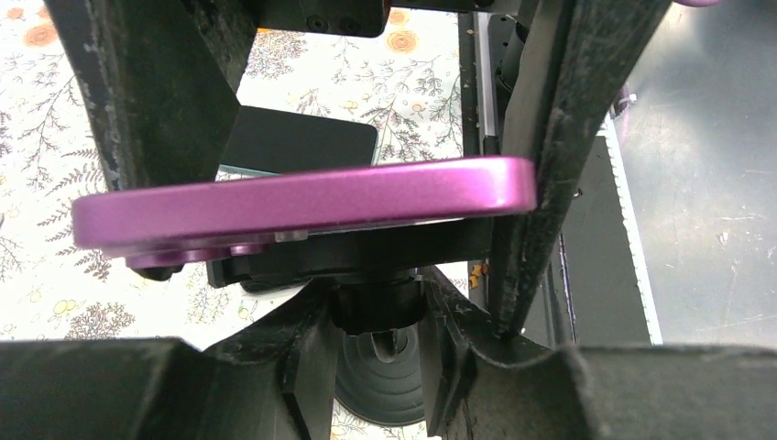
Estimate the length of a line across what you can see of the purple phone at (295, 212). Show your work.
Real span ≈ 6.7 cm
Edge pixels: (75, 235), (534, 189)
Span in pixels = √((534 - 75)² + (235 - 189)²) = 461 px
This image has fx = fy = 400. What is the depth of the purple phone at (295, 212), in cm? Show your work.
Distance from the camera = focal length × real span / span in pixels = 400 × 6.7 / 461 = 5.8 cm
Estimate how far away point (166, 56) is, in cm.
7.9
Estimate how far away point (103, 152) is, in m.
0.073
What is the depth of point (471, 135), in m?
0.386
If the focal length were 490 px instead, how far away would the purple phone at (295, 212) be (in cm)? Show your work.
Distance from the camera = focal length × real span / span in pixels = 490 × 6.7 / 461 = 7.1 cm
